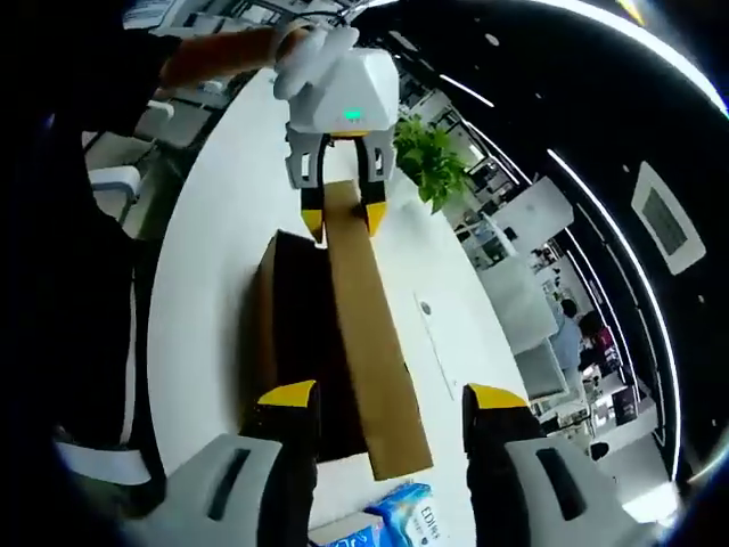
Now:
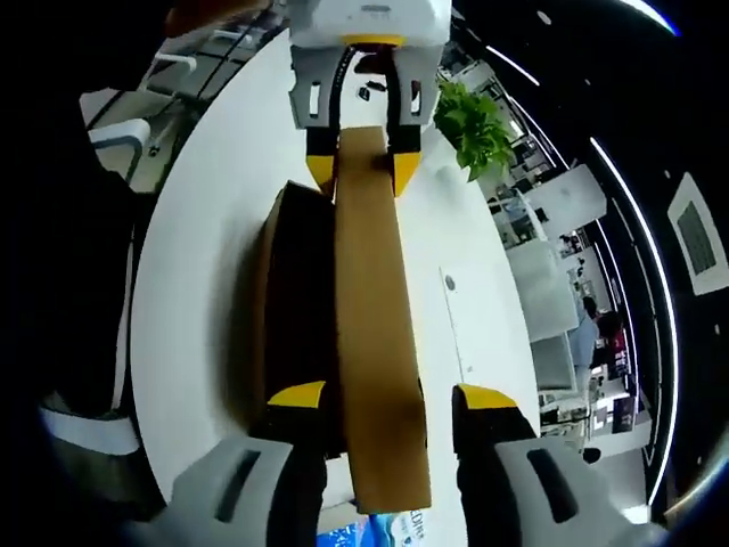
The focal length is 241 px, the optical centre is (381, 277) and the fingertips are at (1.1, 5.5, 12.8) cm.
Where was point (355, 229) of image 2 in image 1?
[346, 265]
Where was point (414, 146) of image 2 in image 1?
[380, 197]
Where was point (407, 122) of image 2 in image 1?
[373, 179]
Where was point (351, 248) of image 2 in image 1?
[344, 281]
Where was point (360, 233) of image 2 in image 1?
[350, 268]
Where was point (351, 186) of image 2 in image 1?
[337, 231]
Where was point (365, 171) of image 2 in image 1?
[346, 219]
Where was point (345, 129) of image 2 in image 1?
[327, 184]
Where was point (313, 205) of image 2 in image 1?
[303, 249]
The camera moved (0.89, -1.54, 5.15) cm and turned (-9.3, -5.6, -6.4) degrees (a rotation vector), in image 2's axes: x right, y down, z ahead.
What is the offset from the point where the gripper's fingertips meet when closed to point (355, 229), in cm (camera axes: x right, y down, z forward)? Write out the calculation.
In image 1: (346, 265)
Lens distortion: small
With the camera's turn undone = (346, 265) rotated by (9.3, 5.6, 6.4) degrees = (373, 223)
Disparity in x = 373 − 355 = 18 px
Pixels from centre = 373 − 381 = -8 px
Depth = (focal length × move right − pixels from centre × move ahead) ÷ disparity = (241 × 0.89 − (-8) × 5.15) ÷ 18 = (214.49 − (-41.2)) ÷ 18 = 255.69 ÷ 18 = 14.2 cm
Right of the camera = (x − centre x) × depth ÷ focal length = (355 − 381) × 14.2 ÷ 241 = -1.5 cm
Down from the camera = (y − centre y) × depth ÷ focal length = (229 − 277) × 14.2 ÷ 241 = -2.8 cm
From the fingertips = (right, down, depth) − fingertips = (-1.5, -2.8, 14.2) − (1.1, 5.5, 12.8) = (-2.6, -8.3, 1.4) cm
Is that point where the fingertips would close? no
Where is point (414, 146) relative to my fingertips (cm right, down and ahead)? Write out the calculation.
In image 1: (380, 197)
Lens distortion: too large to triangulate
Estimated depth ≈ 16.2 cm
Right of the camera ≈ 2.5 cm
Down from the camera ≈ -10.0 cm
From the fingertips = (right, down, depth) − fingertips = (2.5, -10.0, 16.2) − (1.1, 5.5, 12.8) = (1.4, -15.5, 3.4) cm
Is that point where the fingertips would close? no
